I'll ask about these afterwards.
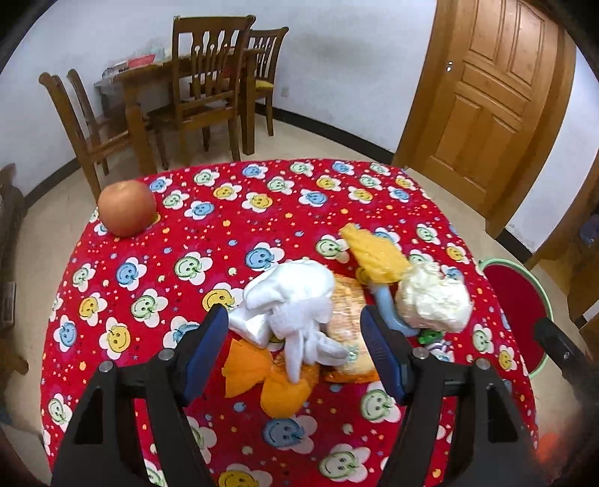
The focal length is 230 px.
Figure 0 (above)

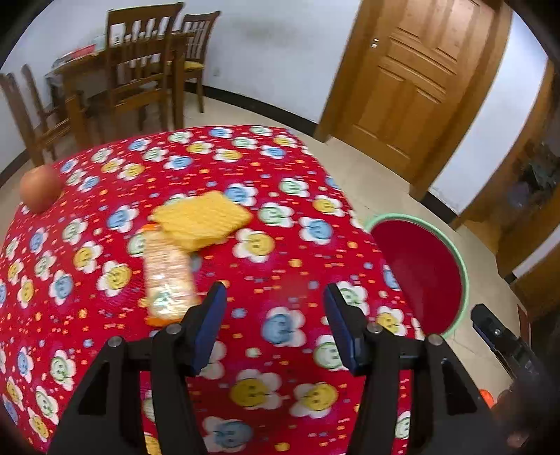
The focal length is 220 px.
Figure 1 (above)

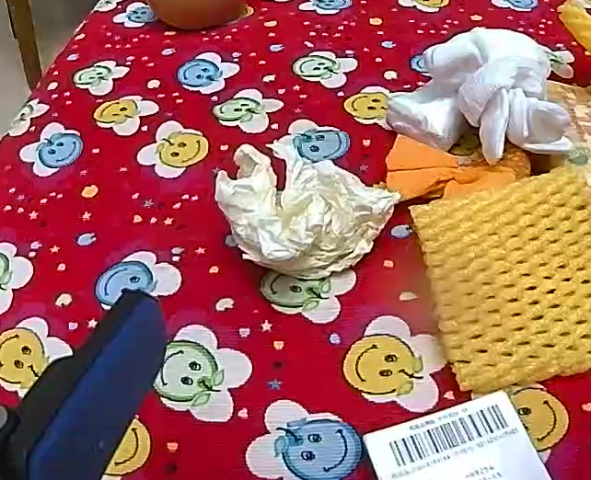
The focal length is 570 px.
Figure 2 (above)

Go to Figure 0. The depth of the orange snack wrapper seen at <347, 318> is 16.9 centimeters.
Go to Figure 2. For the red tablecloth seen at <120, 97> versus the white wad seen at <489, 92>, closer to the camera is the white wad.
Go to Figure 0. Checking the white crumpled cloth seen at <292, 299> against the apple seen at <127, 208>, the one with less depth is the white crumpled cloth.
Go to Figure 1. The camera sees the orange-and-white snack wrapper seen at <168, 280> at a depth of 15.0 centimeters.
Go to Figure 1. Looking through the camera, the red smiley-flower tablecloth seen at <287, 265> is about 20.4 centimeters away.
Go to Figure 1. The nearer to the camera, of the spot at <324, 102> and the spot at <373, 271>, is the spot at <373, 271>.
